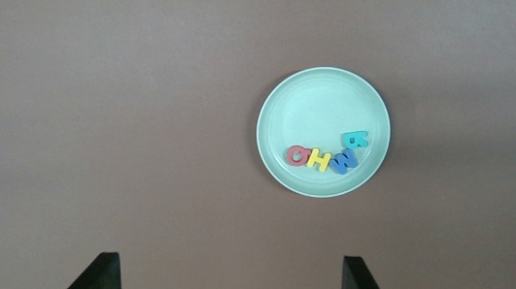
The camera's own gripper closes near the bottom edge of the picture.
fingertip advance needed to reach the green plate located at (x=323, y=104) = 42.3 cm.
gripper line to the green plate, vertical (wrist cam) = Up: 7.0 cm.
lateral correction for the green plate = Right: 11.3 cm.
